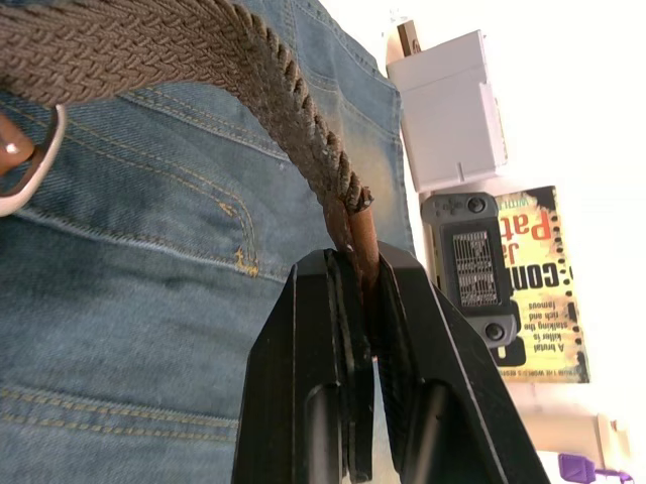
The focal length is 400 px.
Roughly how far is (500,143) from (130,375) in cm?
48.9

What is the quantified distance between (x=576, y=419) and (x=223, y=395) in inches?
17.45

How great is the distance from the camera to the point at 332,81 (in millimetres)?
369

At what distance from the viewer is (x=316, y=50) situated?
0.35 meters

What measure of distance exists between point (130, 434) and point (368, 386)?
0.467 ft

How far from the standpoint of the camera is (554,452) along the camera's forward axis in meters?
0.43

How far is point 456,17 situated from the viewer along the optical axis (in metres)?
0.66

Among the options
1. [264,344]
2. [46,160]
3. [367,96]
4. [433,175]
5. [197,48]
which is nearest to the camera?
[264,344]

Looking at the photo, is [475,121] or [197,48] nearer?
[197,48]

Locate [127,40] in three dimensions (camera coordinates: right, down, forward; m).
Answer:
(-0.045, -0.046, 0.091)

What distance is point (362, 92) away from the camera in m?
0.43

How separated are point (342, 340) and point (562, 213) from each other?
0.57 m

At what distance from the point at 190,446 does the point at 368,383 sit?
158 millimetres

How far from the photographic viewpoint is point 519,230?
54.4cm

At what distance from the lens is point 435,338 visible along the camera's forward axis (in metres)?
0.06

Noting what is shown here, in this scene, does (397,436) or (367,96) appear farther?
(367,96)

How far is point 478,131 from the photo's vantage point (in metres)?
0.50

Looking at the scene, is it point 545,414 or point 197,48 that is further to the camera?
point 545,414

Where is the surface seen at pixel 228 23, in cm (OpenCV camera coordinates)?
(-2.2, -5.1, 9.3)

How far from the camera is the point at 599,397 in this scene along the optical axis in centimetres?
48.4

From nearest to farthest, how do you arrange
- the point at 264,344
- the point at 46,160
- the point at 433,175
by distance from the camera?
the point at 264,344
the point at 46,160
the point at 433,175

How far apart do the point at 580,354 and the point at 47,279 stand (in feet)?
1.83

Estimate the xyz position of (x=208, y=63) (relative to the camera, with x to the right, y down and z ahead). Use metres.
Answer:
(-0.029, -0.046, 0.102)
